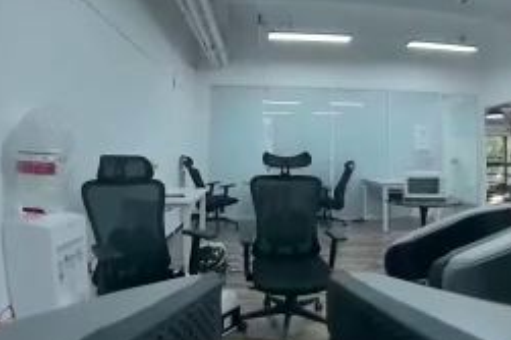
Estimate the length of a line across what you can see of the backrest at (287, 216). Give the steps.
Real size ≈ 44.4 cm
Opposite edges: (255, 216), (316, 216)
Size in the image = 316 − 255 = 61 px
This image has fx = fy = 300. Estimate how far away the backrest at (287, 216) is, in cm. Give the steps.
Distance = focal length × real size / size in the image = 300 × 44.4 / 61 = 218.4 cm
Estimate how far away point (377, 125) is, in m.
5.303
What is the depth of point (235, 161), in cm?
524.8
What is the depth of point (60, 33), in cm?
156.5
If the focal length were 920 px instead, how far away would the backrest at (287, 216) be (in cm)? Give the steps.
Distance = focal length × real size / size in the image = 920 × 44.4 / 61 = 669.6 cm
